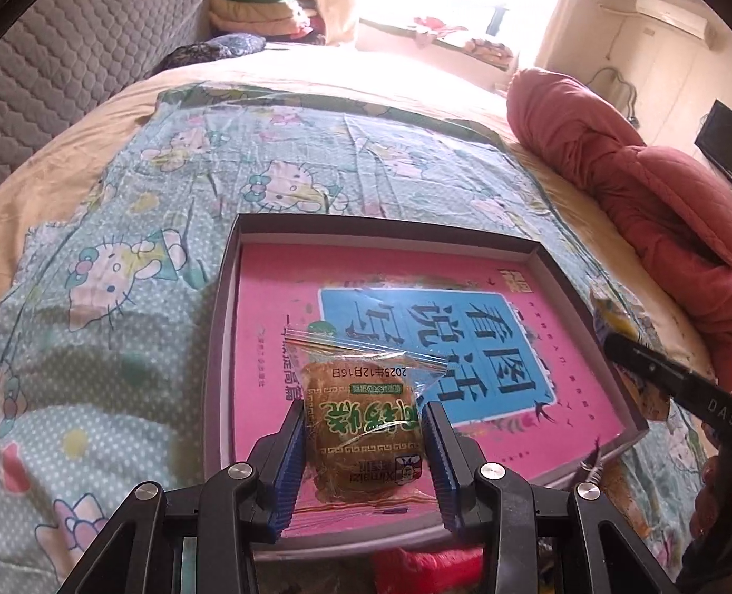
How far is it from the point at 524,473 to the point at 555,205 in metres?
0.506

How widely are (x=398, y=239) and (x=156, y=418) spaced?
0.230 metres

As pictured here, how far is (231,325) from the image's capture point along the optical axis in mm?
194

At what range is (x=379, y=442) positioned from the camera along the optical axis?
0.101 meters

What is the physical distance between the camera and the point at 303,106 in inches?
19.45

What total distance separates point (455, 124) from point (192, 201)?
22.09 inches

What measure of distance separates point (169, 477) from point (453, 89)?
132.9 centimetres

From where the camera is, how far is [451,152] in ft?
1.667

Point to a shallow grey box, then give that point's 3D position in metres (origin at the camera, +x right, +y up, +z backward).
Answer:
(220,334), at (-0.082, -0.020, -0.169)

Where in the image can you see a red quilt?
(640,175)

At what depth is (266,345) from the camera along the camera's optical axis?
19.2 cm

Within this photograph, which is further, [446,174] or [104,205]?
[446,174]

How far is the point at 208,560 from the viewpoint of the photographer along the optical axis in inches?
1.65

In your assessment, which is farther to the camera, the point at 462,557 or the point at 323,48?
the point at 323,48

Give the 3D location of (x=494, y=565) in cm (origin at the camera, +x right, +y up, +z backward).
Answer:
(2.4, -5.0, -4.2)

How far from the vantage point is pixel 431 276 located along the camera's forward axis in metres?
0.274

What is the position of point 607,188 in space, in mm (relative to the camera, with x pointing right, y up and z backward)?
(587, 284, -606)

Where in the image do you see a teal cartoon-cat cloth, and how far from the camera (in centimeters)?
(113,279), 18.6 centimeters

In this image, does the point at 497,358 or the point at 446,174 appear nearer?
the point at 497,358

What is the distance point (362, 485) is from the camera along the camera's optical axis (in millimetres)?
98
